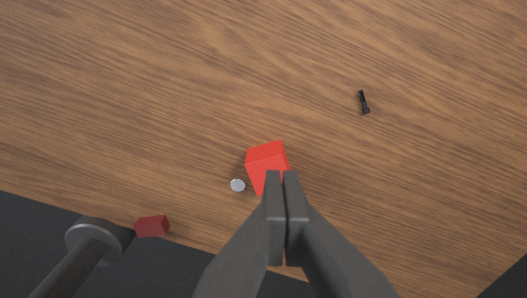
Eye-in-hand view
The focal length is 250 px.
how much sideways and how much vertical for the gripper to target the block at pixel (151, 226)
[inches] A rough figure will do. left by 7, then down by 7
Would you need to slide right to line up with point (138, 100)? Answer yes or no. No
Q: lateral offset of the coin from the end effector's fingertips. [inches] A rough figure will do. left by 2
how far till the fingertips are even with the block at pixel (151, 226)
[inches] A rough figure will do. Number only. 8
